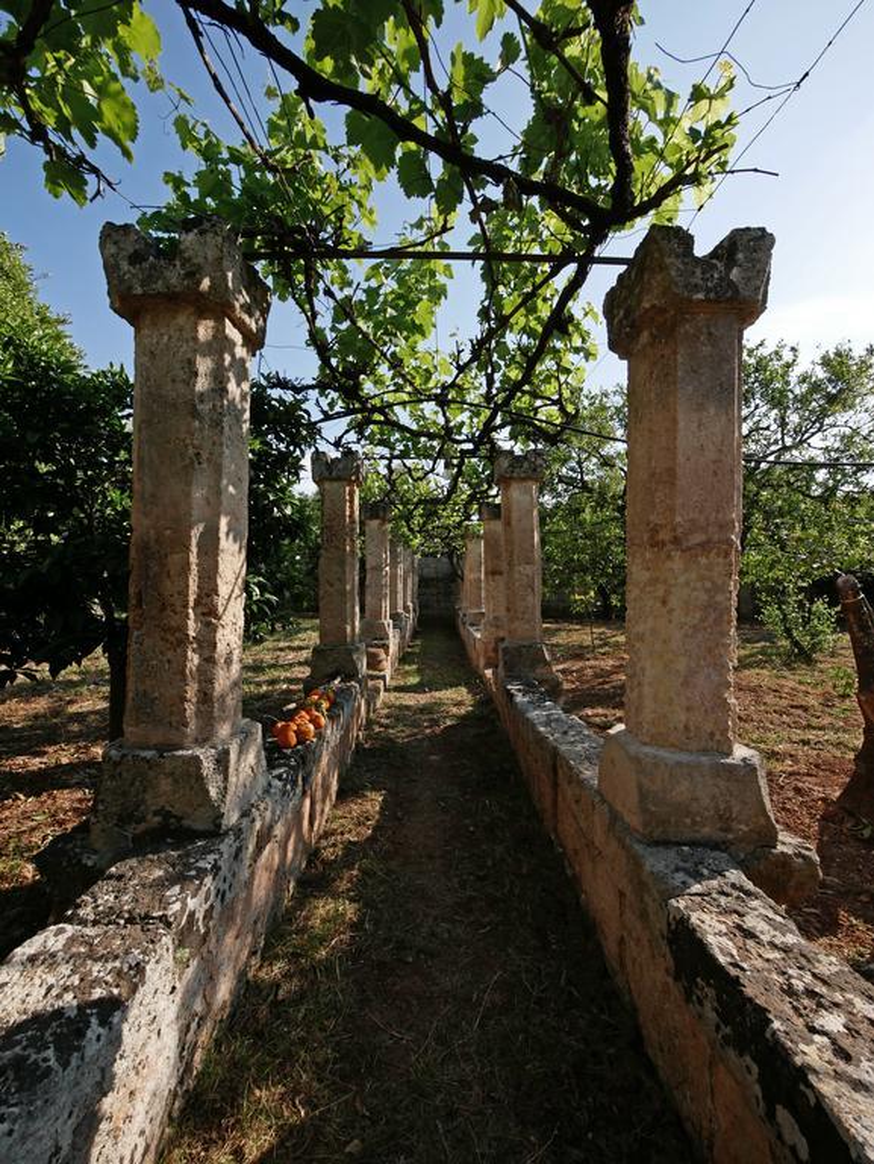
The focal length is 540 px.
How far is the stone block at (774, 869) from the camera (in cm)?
194.4
